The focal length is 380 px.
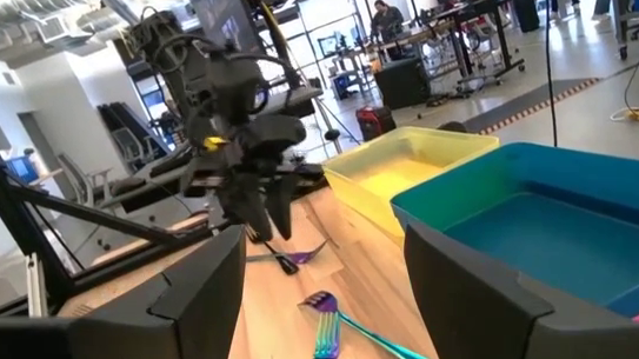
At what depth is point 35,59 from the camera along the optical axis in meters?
4.538

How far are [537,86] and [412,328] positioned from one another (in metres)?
3.949

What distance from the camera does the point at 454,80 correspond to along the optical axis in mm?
4707

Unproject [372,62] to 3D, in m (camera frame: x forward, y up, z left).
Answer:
(4.846, 1.475, -0.661)

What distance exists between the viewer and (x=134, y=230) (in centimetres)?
70.7

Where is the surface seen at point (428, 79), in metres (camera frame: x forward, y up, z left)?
(4.529, 1.174, -1.273)

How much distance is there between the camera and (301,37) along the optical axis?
4.904m

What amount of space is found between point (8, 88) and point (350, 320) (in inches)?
224.15

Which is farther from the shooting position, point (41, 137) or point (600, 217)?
point (41, 137)

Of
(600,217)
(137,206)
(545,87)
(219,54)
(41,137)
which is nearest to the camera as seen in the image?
(600,217)

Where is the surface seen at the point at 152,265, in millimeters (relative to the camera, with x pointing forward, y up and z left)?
(702, -163, 317)

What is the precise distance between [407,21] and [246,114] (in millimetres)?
4817

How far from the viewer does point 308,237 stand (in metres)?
0.591

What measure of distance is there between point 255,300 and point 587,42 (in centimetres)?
521.5

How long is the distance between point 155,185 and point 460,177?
3.217ft

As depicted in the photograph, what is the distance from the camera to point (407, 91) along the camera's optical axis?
452.5cm

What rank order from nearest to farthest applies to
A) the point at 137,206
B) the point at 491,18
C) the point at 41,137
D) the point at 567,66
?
1. the point at 137,206
2. the point at 567,66
3. the point at 491,18
4. the point at 41,137

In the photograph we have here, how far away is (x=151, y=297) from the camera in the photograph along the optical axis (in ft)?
0.205

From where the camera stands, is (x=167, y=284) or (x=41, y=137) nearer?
(x=167, y=284)

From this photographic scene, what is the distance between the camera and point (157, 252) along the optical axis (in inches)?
28.28

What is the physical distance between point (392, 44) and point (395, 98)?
66.4 centimetres

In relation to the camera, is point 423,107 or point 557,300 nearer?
point 557,300

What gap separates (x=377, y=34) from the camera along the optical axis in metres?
4.765
